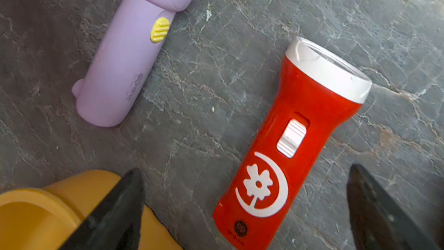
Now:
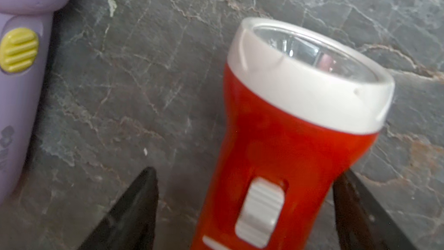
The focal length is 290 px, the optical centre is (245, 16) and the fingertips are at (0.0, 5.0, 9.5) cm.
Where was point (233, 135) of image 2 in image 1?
[283, 94]
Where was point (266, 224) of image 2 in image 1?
[294, 143]
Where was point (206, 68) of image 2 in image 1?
[262, 63]
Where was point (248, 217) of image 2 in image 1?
[285, 138]
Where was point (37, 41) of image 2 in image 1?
[168, 27]
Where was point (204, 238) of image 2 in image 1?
[255, 152]
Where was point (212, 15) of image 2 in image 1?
[271, 31]
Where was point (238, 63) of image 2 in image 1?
[294, 56]
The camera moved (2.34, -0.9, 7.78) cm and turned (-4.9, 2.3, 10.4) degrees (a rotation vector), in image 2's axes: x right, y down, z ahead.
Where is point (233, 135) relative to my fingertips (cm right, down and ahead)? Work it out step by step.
Same point in image 1: (283, 94)
Lens distortion: small
With the camera's turn undone = (283, 94) rotated by (4.9, -2.3, -10.4) degrees = (282, 61)
Shift in y = 61 − 135 = -74 px
Pixels from centre = 61 − 16 = 45 px
Depth = (focal length × move down − pixels from centre × move ahead) ÷ shift = (290 × (-0.9) − 45 × 7.78) ÷ (-74) = (-261 − 350.1) ÷ (-74) = -611.1 ÷ (-74) = 8.3 cm
Right of the camera ≈ -0.3 cm
Down from the camera ≈ 3.2 cm
Offset = (right, down, depth) − fingertips = (-0.3, 3.2, 8.3) − (0.0, 5.0, 9.5) = (-0.3, -1.8, -1.2) cm
If I closed now, would that point be between the fingertips? no
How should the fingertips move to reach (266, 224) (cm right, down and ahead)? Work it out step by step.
Same point in image 1: (294, 143)
Lens distortion: small
With the camera's turn undone = (294, 143) rotated by (4.9, -2.3, -10.4) degrees = (300, 104)
Shift in y = 104 − 224 = -120 px
Pixels from centre = 104 − 16 = 88 px
Depth = (focal length × move down − pixels from centre × move ahead) ÷ shift = (290 × (-0.9) − 88 × 7.78) ÷ (-120) = (-261 − 684.64) ÷ (-120) = -945.64 ÷ (-120) = 7.9 cm
Right of the camera ≈ 0.6 cm
Down from the camera ≈ 5.3 cm
Offset = (right, down, depth) − fingertips = (0.6, 5.3, 7.9) − (0.0, 5.0, 9.5) = (0.6, 0.3, -1.6) cm
If I closed now, would that point be between the fingertips? yes
